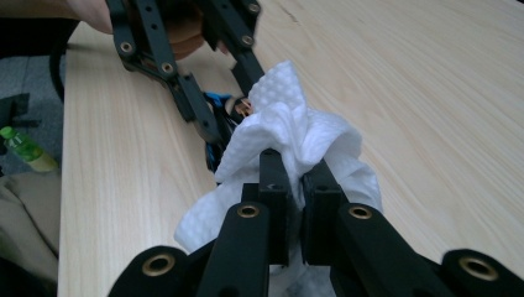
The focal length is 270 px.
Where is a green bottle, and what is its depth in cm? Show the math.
Position in the image: (25, 149)
Endpoints: (20, 159), (34, 142)
Size in the image = sqrt((34 - 20)^2 + (159 - 142)^2) = 22 px
True size: about 6.7 cm
Distance = focal length * true size / size in the image = 270 * 6.7 / 22 = 82.2 cm
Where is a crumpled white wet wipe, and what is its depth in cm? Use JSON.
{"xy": [297, 140], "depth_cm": 9.4}
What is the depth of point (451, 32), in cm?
33.1
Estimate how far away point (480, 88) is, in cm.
26.6
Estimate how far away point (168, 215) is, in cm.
17.6
